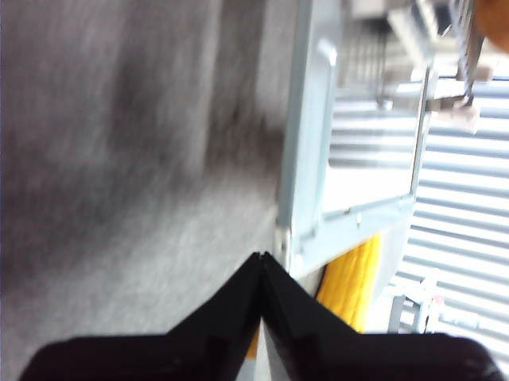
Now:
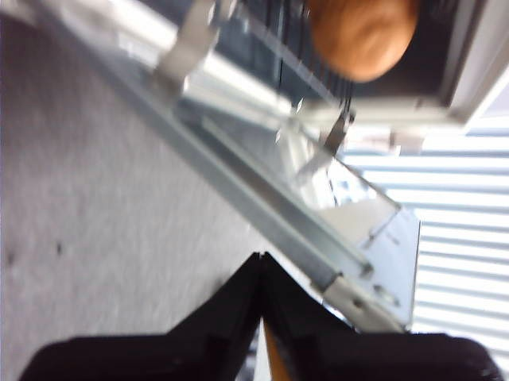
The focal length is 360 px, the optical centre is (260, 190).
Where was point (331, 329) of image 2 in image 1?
on the gripper
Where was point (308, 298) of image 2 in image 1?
on the gripper
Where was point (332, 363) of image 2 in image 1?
on the gripper
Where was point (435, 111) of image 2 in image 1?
out of view
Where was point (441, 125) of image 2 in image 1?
out of view
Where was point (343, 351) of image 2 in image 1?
on the gripper
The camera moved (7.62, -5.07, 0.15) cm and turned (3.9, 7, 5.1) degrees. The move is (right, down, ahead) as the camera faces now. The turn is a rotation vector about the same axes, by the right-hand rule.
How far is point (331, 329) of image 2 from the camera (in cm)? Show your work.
In image 1: it moves with the camera, so can't triangulate
Depth ≈ 8.0 cm
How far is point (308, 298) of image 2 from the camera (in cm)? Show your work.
In image 1: it moves with the camera, so can't triangulate
Depth ≈ 9.5 cm
